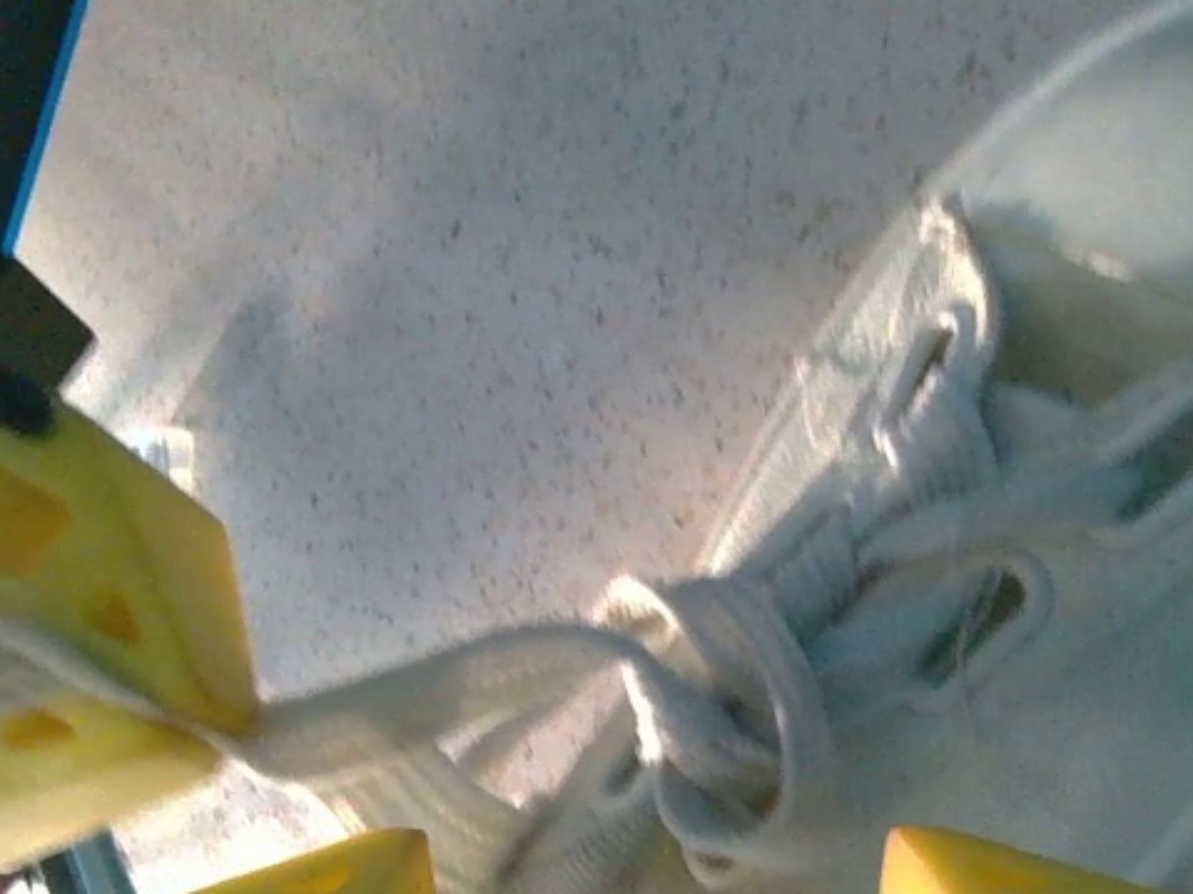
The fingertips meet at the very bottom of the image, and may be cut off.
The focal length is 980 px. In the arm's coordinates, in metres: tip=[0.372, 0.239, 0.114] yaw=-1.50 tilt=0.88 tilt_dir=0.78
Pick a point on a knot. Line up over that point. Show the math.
Knot: pixel (721, 708)
Going straight down, the gripper lands at: (790, 842)
Offset right in the picture ≈ -0.009 m
Offset up in the picture ≈ 0.015 m
Picture right, in the arm's axes = (cos(yaw), sin(yaw)) = (cos(-1.50), sin(-1.50)) = (0.071, -0.997)
Picture up, in the arm's axes = (-sin(yaw), cos(yaw)) = (0.997, 0.071)
Move = offset right × picture right + offset up × picture up = -0.009 × (0.071, -0.997) + 0.015 × (0.997, 0.071) = (0.014, 0.010) m
New position = tip + move = (0.372, 0.239) + (0.014, 0.010) = (0.386, 0.249) m
Length of the move = √(0.014² + 0.010²) = 0.017 m
Lined up before moving (within 0.02 m)? 0.017 < 0.02, so yes
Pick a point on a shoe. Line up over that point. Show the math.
Shoe: pixel (1164, 534)
Going straight down, the gripper lands at: (790, 842)
Offset right in the picture ≈ 0.038 m
Offset up in the picture ≈ 0.034 m
Picture right, in the arm's axes = (cos(yaw), sin(yaw)) = (cos(-1.50), sin(-1.50)) = (0.071, -0.997)
Picture up, in the arm's axes = (-sin(yaw), cos(yaw)) = (0.997, 0.071)
Move = offset right × picture right + offset up × picture up = 0.038 × (0.071, -0.997) + 0.034 × (0.997, 0.071) = (0.037, -0.035) m
New position = tip + move = (0.372, 0.239) + (0.037, -0.035) = (0.409, 0.204) m
Length of the move = √(0.037² + (-0.035)²) = 0.051 m
Lined up before moving (within 0.02 m)? 0.051 ≥ 0.02, so no
